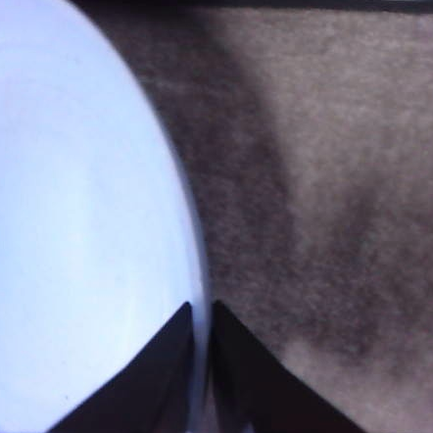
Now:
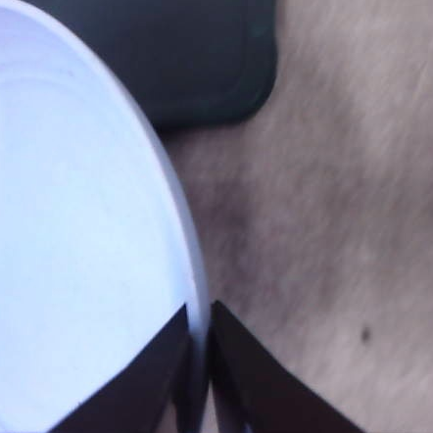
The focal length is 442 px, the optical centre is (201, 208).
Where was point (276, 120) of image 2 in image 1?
out of view
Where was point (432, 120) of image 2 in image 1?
out of view
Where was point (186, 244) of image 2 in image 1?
moved
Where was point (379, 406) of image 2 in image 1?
out of view
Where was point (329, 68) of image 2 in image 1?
out of view
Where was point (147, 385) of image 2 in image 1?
on the gripper
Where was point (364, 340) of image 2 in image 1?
out of view
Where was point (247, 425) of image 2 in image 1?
on the gripper
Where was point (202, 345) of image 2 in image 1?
on the gripper
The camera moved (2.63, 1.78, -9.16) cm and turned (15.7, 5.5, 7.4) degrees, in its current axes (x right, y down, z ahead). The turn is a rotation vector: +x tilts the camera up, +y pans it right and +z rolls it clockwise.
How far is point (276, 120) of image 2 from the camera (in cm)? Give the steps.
Same point in image 1: out of view, so can't triangulate
Depth by eye ~ 19.5 cm
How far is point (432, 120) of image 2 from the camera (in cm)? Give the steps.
Same point in image 1: out of view, so can't triangulate
Depth by eye ~ 16.8 cm
